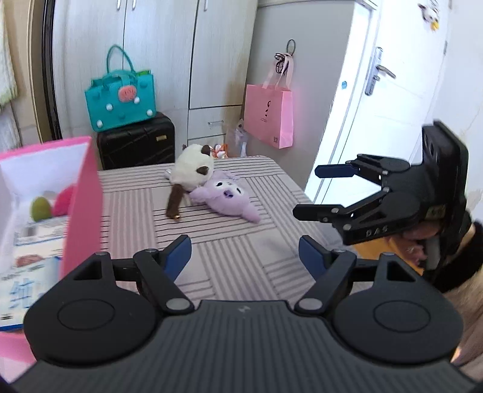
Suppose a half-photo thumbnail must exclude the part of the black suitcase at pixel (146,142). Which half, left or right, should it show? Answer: right
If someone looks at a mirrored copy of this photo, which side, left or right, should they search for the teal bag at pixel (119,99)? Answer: right
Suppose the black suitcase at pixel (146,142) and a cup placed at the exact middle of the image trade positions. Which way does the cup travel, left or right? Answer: left
